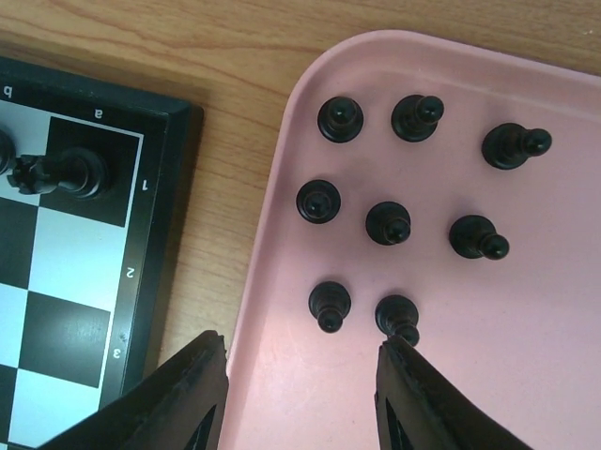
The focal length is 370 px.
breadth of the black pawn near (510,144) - 1.4 centimeters
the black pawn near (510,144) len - 2.1 centimeters
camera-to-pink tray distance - 13.6 centimeters
